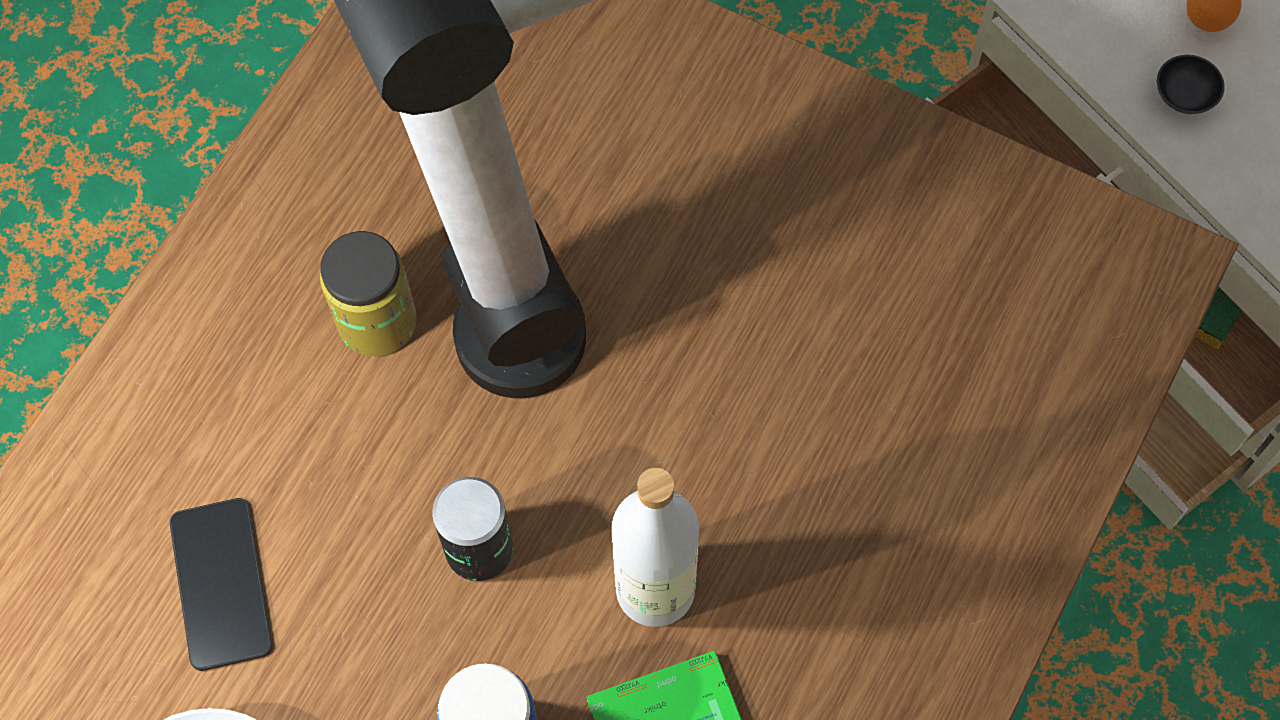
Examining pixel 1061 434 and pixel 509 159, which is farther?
pixel 1061 434

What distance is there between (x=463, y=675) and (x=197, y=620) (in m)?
0.307

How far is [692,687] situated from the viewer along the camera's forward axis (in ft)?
5.909

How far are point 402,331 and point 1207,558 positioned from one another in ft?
4.341

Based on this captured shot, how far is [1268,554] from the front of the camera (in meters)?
2.698

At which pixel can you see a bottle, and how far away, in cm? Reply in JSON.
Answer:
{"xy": [655, 551], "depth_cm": 164.9}

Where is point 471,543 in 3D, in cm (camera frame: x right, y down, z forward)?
(-15.2, 16.6, 174.7)

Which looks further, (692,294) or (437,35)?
(692,294)

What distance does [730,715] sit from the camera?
1791 mm

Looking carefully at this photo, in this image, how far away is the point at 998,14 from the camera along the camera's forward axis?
8.260ft

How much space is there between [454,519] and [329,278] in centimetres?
26.8

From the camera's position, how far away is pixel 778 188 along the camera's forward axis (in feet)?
6.624

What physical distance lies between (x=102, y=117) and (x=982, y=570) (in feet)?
5.626

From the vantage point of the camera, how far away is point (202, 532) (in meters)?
1.869

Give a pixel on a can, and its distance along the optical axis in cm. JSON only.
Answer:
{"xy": [473, 528], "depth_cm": 175.0}

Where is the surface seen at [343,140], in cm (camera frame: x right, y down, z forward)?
(-31.4, -23.2, 204.5)

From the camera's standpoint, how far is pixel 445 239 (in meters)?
1.999

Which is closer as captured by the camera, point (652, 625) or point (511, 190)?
point (511, 190)

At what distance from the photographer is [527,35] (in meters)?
2.094
